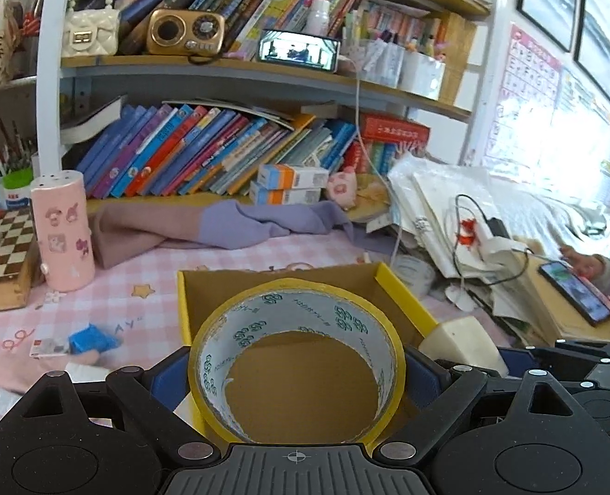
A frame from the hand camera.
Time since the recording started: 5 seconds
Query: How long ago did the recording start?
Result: 5 seconds ago
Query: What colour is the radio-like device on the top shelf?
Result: It is gold.
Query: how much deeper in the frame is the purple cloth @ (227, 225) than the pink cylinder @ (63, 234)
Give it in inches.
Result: 8.4 in
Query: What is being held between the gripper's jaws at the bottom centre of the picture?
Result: It is a roll of tape.
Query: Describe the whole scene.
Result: A gripper holds a roll of yellow tape in front of an open cardboard box on a table with a pink checked cover. Behind it are shelves filled with books and small items. Papers, cables and a phone are on the right side.
